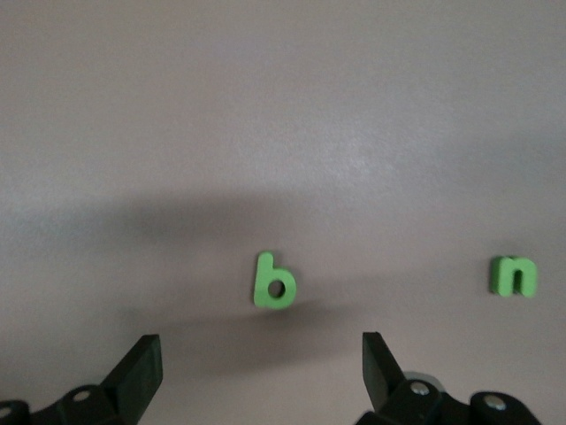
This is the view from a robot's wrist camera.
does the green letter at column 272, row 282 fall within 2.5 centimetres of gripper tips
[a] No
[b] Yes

a

